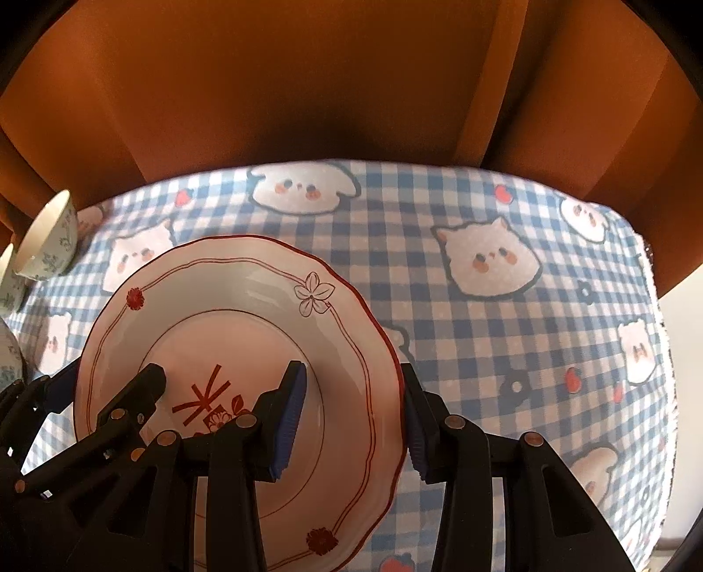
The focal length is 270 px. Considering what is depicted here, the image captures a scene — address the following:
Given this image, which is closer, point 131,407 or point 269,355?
point 131,407

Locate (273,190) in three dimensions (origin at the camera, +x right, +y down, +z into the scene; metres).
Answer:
(-0.070, -0.104, 0.232)

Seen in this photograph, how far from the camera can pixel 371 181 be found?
231 mm

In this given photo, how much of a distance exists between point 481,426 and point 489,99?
257 mm

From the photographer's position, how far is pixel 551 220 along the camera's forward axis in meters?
0.223

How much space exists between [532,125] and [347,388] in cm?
29.6

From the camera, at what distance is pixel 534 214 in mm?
225

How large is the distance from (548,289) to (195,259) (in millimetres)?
268

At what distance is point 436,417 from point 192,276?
0.134 m

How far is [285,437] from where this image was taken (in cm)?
7.8

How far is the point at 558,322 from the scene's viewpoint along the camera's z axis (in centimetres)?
17.9

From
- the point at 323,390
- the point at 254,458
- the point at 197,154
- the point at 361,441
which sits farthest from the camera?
the point at 197,154

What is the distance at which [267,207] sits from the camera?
224 mm

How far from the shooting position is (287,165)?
23.7cm

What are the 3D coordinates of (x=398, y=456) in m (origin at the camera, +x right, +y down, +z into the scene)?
(0.018, 0.056, 0.087)

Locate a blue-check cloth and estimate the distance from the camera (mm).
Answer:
(505, 352), 170 mm

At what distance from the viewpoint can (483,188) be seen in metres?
0.226

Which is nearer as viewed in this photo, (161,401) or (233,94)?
(161,401)
